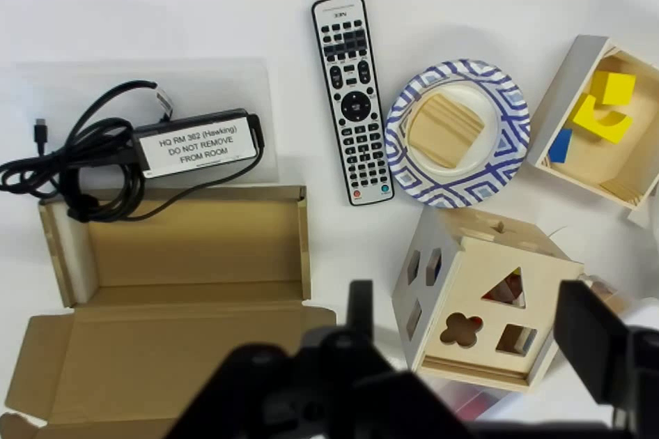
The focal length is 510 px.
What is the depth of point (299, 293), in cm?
58.9
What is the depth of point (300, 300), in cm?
57.4
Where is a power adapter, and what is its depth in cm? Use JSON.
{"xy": [197, 145], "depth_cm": 47.1}
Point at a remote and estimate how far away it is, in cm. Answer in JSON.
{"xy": [354, 104], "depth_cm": 51.9}
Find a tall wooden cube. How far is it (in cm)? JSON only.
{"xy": [472, 279], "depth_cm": 49.8}
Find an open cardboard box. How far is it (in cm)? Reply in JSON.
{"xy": [200, 363], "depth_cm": 51.6}
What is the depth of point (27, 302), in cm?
58.7
